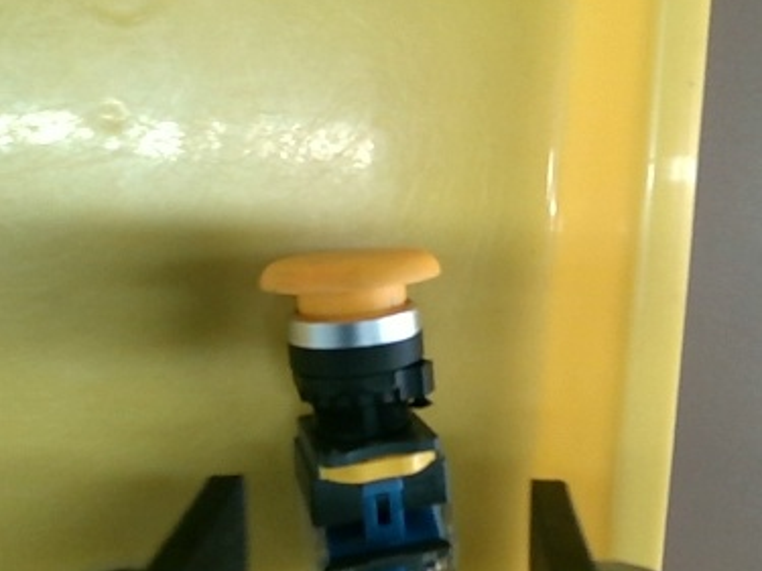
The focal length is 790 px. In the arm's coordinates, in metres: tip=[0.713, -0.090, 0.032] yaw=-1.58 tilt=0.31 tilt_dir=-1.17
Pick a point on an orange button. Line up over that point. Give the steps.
Orange button: at (362, 433)
Going straight down, the gripper lands at: (392, 521)
Gap right in the picture ≈ -0.006 m
Gap up in the picture ≈ 0.019 m
Picture right, in the arm's axes = (cos(yaw), sin(yaw)) = (cos(-1.58), sin(-1.58)) = (-0.009, -1.000)
Picture up, in the arm's axes = (-sin(yaw), cos(yaw)) = (1.000, -0.009)
Move = gap right × picture right + gap up × picture up = -0.006 × (-0.009, -1.000) + 0.019 × (1.000, -0.009) = (0.019, 0.006) m
New position = tip + move = (0.713, -0.090) + (0.019, 0.006) = (0.732, -0.084) m
Distance to move = √(0.019² + 0.006²) = 0.01992 m
Already lined up (within 0.02 m)? 0.01992 < 0.02, so yes
